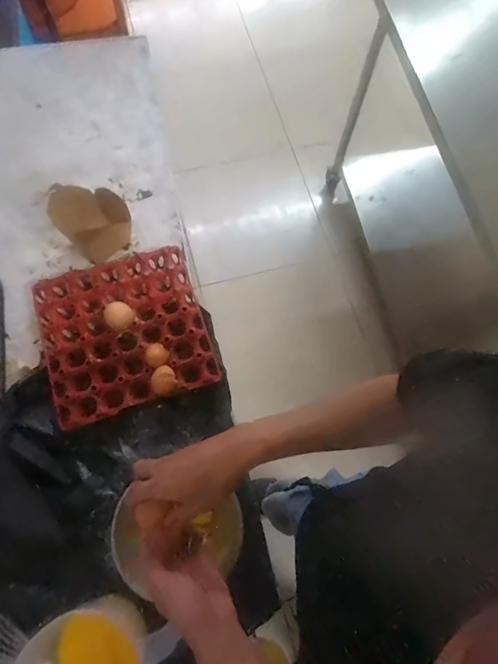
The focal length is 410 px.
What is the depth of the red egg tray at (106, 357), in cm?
76.8
